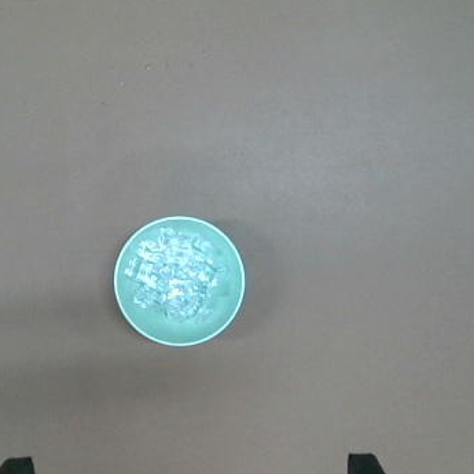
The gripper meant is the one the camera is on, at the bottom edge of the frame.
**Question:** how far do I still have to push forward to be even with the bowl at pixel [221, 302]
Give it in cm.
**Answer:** about 41.7 centimeters

